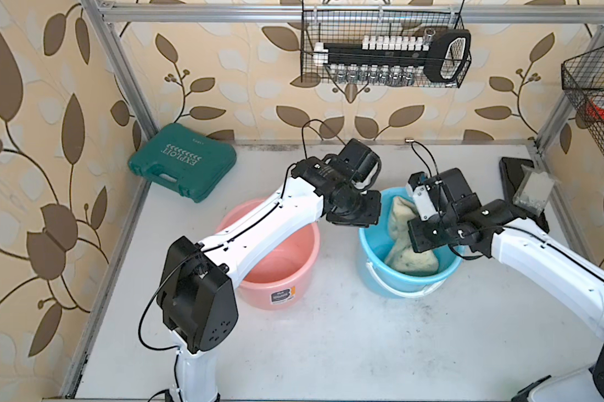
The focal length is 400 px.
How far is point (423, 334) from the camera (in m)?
0.870
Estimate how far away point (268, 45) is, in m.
1.011
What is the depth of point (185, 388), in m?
0.593
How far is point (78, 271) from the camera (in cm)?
87.9
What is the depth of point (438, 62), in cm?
86.1
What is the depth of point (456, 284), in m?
0.941
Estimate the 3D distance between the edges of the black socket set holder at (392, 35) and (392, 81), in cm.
10.1
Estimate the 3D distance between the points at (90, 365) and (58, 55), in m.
0.640
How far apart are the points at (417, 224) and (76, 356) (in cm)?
78.7
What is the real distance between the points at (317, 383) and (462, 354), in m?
0.305
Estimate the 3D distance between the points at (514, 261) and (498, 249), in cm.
2.6
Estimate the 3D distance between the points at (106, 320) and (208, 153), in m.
0.491
